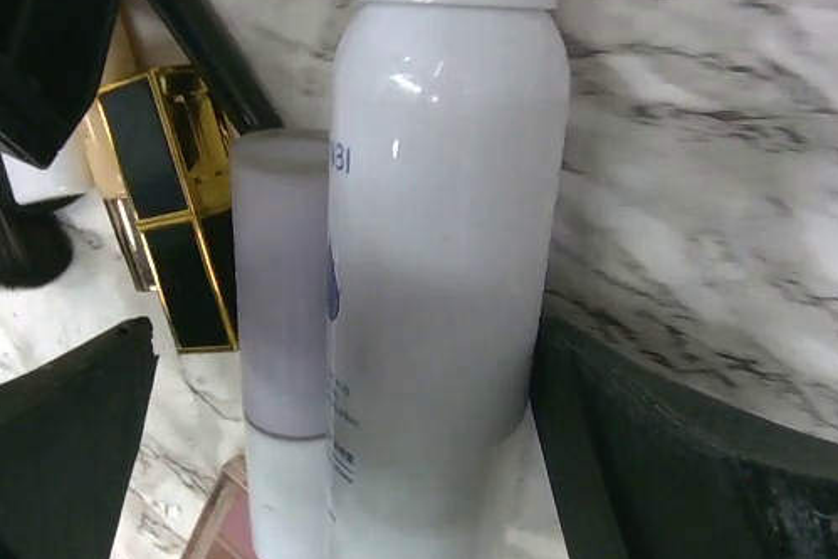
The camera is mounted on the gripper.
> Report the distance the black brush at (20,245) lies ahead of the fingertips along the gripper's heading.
5.8 centimeters
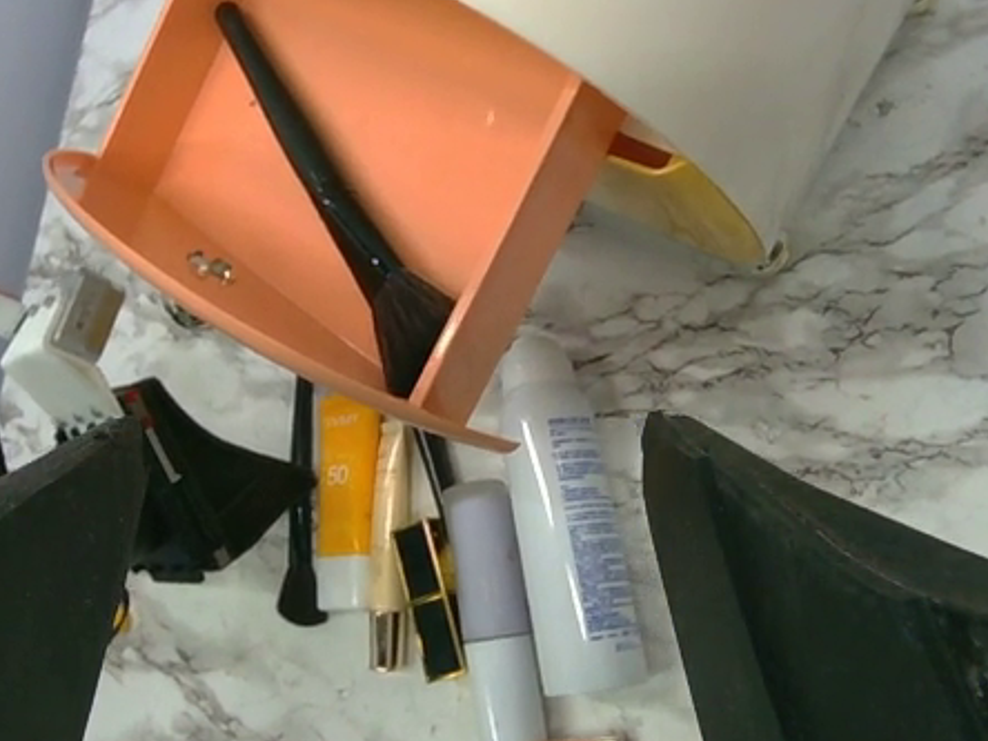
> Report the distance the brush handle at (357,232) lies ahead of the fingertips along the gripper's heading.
11.3 centimeters
